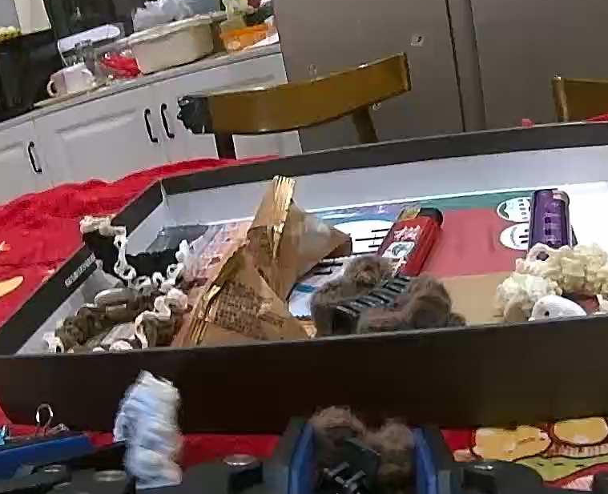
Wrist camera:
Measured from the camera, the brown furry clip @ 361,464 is 13 centimeters away.
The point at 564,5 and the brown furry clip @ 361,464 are 142 centimeters apart.
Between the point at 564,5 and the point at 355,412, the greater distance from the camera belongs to the point at 564,5.
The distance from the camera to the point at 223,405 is 21 centimeters.
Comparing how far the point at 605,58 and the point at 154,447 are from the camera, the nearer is the point at 154,447.
